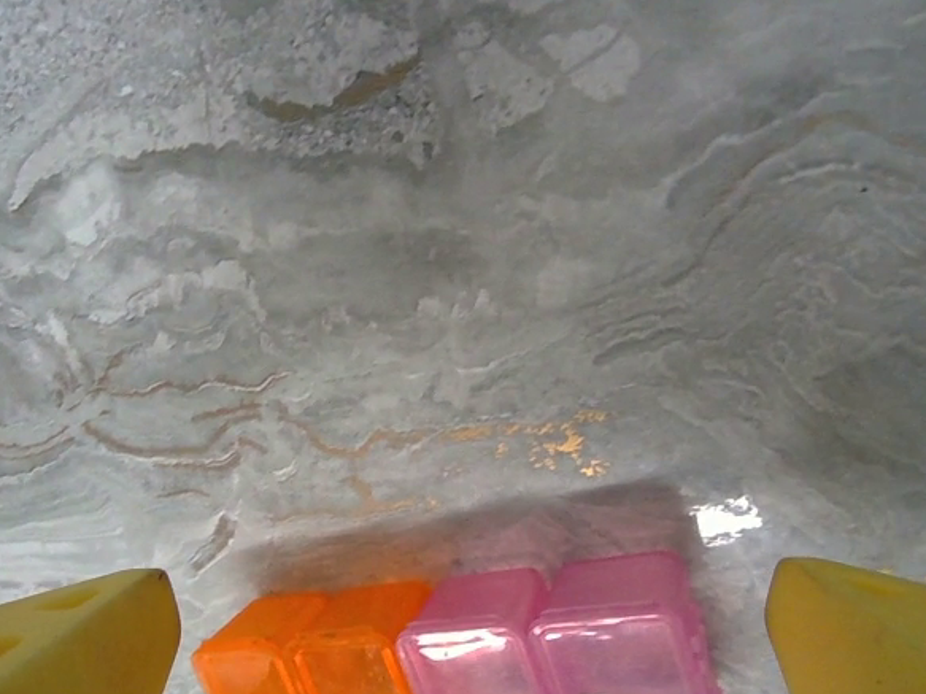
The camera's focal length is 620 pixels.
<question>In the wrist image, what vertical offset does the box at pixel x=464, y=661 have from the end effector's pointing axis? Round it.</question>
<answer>Down by 3 centimetres.</answer>
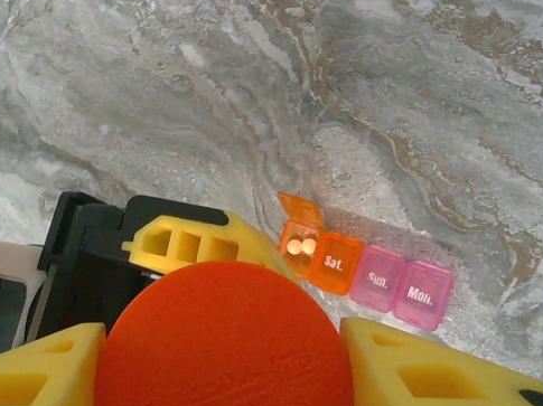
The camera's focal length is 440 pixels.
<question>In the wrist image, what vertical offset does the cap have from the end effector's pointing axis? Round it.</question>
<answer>Up by 1 centimetre.</answer>
